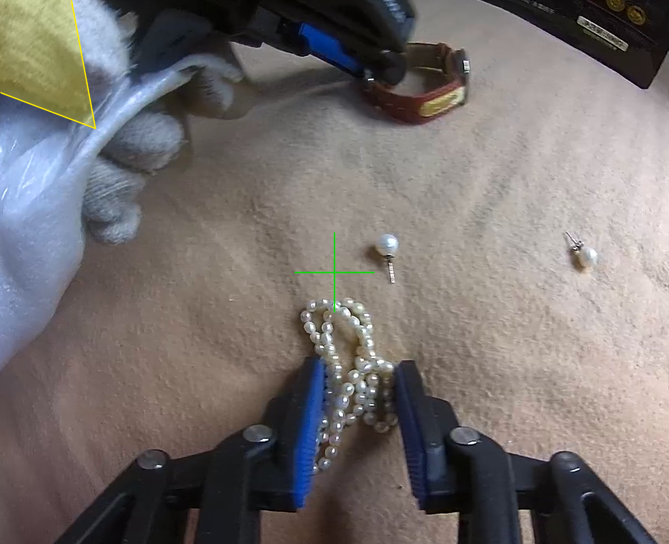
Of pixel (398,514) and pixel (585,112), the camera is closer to pixel (398,514).
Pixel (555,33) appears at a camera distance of 200 millimetres.
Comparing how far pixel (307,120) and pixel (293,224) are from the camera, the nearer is pixel (293,224).
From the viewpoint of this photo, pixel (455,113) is 163 millimetres away.
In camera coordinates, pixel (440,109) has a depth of 157 millimetres.
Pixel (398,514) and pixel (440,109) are 179 millimetres apart.
